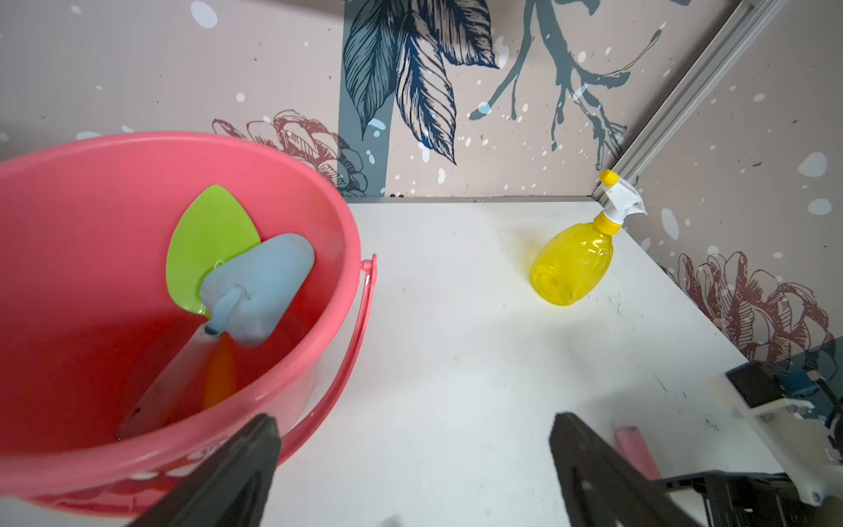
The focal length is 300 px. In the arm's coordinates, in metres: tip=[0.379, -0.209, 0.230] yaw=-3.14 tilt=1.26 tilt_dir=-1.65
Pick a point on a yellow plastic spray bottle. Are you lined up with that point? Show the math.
Yellow plastic spray bottle: pixel (572, 262)
Going straight down, the gripper lands at: (351, 514)
Offset right in the picture: about 0.256 m
Offset up in the picture: about 0.251 m
Picture right, in the arm's axes = (cos(yaw), sin(yaw)) = (cos(-3.14), sin(-3.14)) = (-1.000, -0.002)
Picture up, in the arm's axes = (-sin(yaw), cos(yaw)) = (0.002, -1.000)
Move = offset right * picture right + offset up * picture up = 0.256 * (-1.000, -0.002) + 0.251 * (0.002, -1.000) = (-0.255, -0.252) m
Target = tip + move = (0.379, -0.209) + (-0.255, -0.252) = (0.124, -0.461) m
Distance to move = sqrt((-0.255)^2 + (-0.252)^2) = 0.359 m
Lined up (within 0.02 m)? 0.359 >= 0.02, so no
